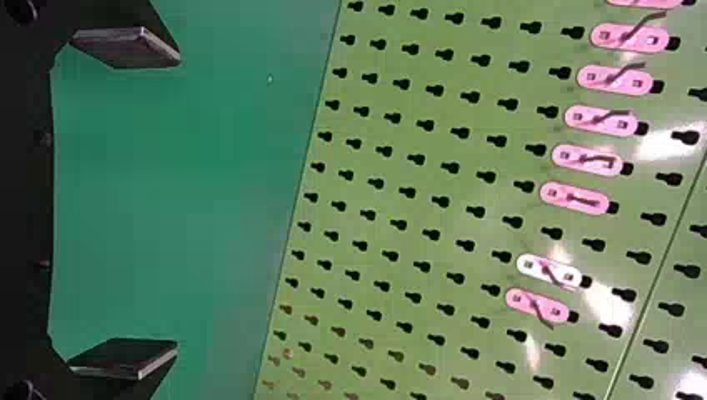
Question: Next, the distance between the point at (220, 77) and the point at (642, 102). In centimeters, please.
Answer: Roughly 51.1 cm.

Question: I need to know: is the point at (642, 102) over 81 cm from the camera?
Answer: nope

Question: I want the depth gap: how far behind the point at (149, 164) is the point at (277, 309)? In centimeters, please.
Answer: Close to 33.9 cm.

